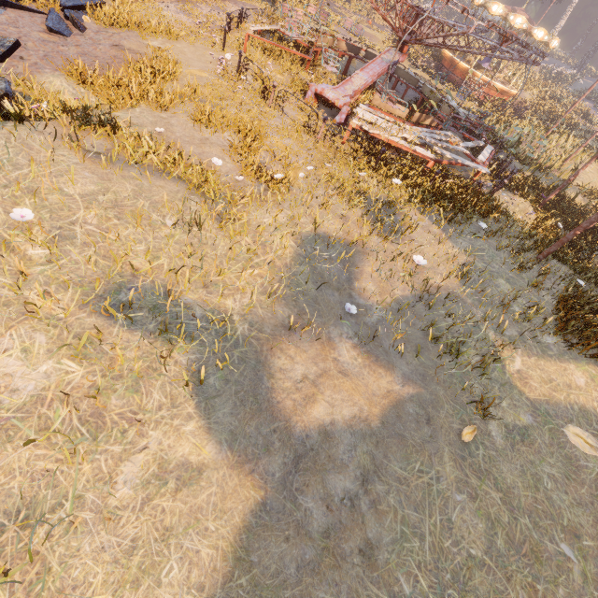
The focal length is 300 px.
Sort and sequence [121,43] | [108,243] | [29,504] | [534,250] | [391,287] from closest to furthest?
1. [29,504]
2. [108,243]
3. [391,287]
4. [534,250]
5. [121,43]

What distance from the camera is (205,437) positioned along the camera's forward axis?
10.6 ft

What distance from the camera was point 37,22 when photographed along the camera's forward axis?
8562mm

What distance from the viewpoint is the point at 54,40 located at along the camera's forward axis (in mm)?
8336

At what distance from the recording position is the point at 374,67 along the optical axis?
11.9m

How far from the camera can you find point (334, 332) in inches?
201

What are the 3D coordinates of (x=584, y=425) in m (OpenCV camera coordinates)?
(4.97, 2.20, 5.21)

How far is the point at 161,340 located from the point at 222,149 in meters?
5.61

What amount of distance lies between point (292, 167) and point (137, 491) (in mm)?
7861

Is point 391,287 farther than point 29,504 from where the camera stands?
Yes

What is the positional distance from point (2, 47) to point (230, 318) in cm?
923

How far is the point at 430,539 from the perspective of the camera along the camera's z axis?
11.0 ft

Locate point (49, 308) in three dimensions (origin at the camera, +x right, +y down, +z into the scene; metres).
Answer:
(-2.80, 0.11, 3.36)

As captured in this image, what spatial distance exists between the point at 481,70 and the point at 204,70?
2911cm

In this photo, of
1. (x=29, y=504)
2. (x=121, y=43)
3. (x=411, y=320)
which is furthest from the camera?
(x=121, y=43)

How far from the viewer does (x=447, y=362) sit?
536 cm

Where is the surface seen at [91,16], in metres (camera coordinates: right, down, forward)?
(-6.80, -9.25, 9.78)

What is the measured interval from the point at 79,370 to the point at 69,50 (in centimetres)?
1006

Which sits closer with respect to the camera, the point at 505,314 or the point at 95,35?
the point at 505,314

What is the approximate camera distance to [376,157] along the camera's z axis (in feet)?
33.2

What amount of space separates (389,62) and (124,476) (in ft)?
51.1

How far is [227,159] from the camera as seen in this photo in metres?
7.52
